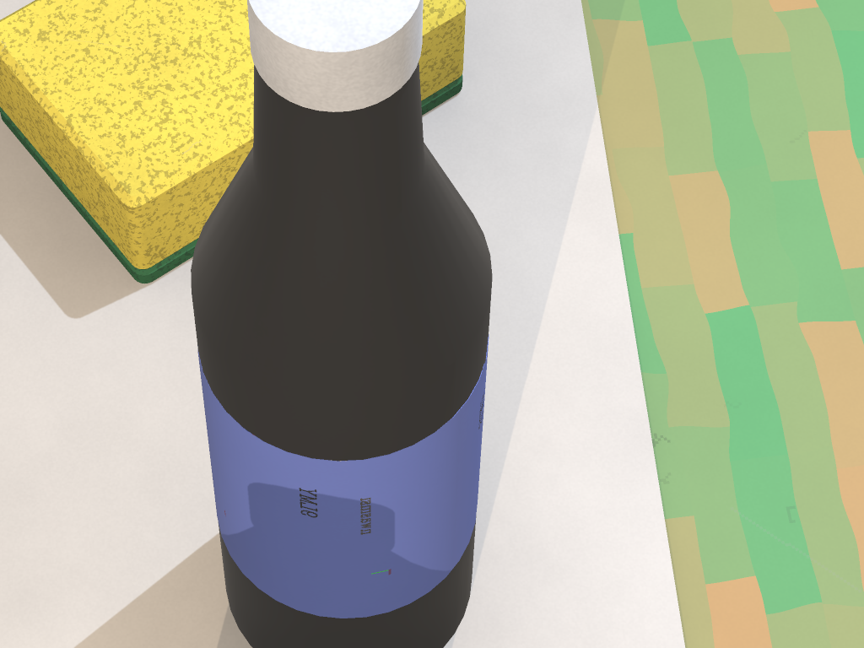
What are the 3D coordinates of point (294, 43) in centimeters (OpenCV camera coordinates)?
(-2.3, -4.7, 44.2)

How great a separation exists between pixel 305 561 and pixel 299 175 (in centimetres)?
12.7

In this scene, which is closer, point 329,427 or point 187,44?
point 329,427

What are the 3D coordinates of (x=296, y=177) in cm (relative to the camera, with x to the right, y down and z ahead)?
(-2.4, -2.6, 47.6)

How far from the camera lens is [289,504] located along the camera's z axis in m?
0.554

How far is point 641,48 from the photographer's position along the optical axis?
0.733m

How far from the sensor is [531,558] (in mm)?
650

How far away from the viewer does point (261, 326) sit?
50.7 cm

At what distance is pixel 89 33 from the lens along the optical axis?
2.239 ft

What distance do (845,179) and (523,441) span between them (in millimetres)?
120

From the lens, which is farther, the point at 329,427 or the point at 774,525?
the point at 774,525

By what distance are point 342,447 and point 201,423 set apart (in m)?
0.145

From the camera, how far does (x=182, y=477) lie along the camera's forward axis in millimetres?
660

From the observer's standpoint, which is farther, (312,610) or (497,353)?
(497,353)

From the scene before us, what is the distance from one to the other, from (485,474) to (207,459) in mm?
69

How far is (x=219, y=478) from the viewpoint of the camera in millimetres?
576

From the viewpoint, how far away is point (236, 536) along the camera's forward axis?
0.589m

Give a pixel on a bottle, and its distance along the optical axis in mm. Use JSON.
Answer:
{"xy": [342, 342], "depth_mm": 504}
